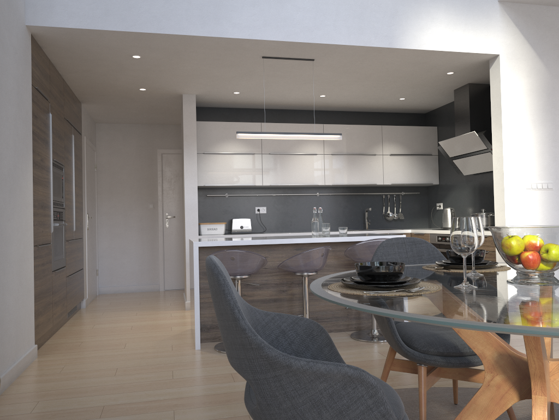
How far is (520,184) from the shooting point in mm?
4526

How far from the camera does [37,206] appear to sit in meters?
3.86

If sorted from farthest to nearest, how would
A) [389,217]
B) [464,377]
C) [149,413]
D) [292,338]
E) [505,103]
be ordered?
[389,217] → [505,103] → [149,413] → [464,377] → [292,338]

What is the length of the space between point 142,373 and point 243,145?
3.42 metres

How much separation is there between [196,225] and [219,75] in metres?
1.73

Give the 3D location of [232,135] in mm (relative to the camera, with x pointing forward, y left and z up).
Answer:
(6030, 588, 928)

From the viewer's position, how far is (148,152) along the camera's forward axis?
7267 millimetres

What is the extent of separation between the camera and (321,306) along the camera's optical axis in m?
4.27

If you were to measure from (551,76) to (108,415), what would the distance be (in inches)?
186

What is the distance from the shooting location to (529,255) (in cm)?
150

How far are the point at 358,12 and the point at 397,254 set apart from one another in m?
2.56

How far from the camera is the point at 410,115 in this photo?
6.93 metres

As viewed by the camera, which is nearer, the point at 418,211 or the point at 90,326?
the point at 90,326

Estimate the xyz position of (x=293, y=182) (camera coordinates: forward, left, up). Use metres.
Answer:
(6.19, -0.18, 0.35)

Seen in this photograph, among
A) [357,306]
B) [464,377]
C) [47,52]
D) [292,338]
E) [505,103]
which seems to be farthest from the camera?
[505,103]

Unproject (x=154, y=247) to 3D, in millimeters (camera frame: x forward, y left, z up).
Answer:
(7248, 1876, -560)

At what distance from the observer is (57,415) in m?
2.56

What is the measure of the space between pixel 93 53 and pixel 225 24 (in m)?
1.24

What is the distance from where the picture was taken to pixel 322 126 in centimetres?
630

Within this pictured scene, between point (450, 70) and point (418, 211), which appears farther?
point (418, 211)

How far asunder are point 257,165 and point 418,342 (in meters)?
4.25

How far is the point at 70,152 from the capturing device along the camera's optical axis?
521 cm

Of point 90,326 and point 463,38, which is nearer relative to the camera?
point 463,38
